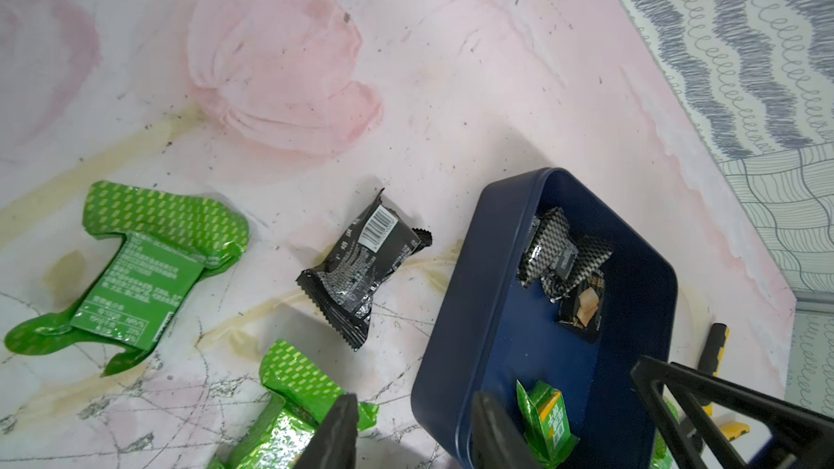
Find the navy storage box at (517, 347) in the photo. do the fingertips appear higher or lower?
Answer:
lower
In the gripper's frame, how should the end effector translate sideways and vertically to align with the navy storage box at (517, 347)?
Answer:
right by 8.5cm and down by 11.0cm
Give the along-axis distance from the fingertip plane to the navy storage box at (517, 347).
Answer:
~13.2cm
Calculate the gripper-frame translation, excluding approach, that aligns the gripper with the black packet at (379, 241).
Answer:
left by 2.1cm and up by 0.0cm
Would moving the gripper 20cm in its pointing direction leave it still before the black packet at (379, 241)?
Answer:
no
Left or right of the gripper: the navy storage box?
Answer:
right
